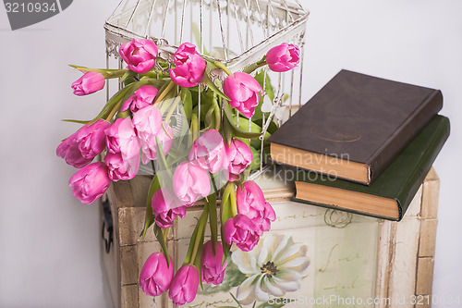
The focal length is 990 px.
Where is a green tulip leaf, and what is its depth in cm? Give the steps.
Location: (149, 205)
Endpoints: (143, 239), (156, 175)
Span in the image = sqrt((156 - 143)^2 + (239 - 175)^2) = 65 px
Actual span: about 8.2 cm
Distance = focal length * actual span / span in the image = 990 * 8.2 / 65 = 124.9 cm
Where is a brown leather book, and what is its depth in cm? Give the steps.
Location: (355, 126)
Endpoints: (272, 154), (442, 96)
Span in the image = sqrt((442 - 272)^2 + (154 - 96)^2) = 180 px
Actual span: about 25.6 cm
Distance = focal length * actual span / span in the image = 990 * 25.6 / 180 = 140.8 cm
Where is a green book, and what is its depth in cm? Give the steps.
Location: (384, 186)
Endpoints: (296, 201), (447, 136)
Span in the image = sqrt((447 - 296)^2 + (201 - 136)^2) = 164 px
Actual span: about 22.5 cm
Distance = focal length * actual span / span in the image = 990 * 22.5 / 164 = 135.8 cm
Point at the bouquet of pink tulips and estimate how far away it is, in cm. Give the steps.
Location: (180, 154)
Endpoints: (151, 41), (195, 296)
Span in the image = sqrt((195 - 151)^2 + (296 - 41)^2) = 259 px
Actual span: about 32.0 cm
Distance = focal length * actual span / span in the image = 990 * 32.0 / 259 = 122.3 cm
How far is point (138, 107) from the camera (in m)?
1.21
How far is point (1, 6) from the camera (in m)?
1.55
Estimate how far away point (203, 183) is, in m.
1.18
